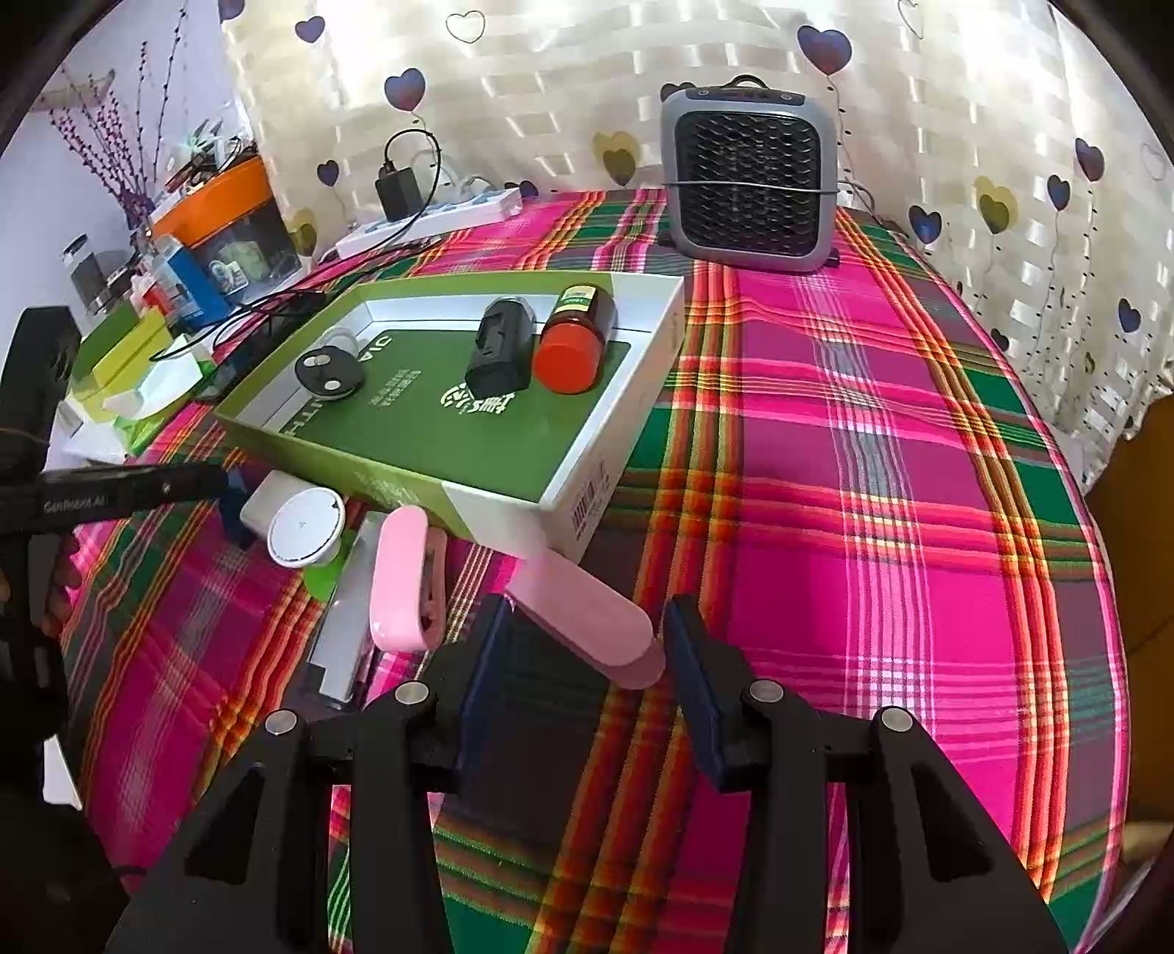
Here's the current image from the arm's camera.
- breadth of the pink case at pixel (580, 610): 2 cm.
- the pink case at pixel (580, 610) distance from lens: 11 cm.
- estimated depth of the pink clip at pixel (409, 558): 13 cm.
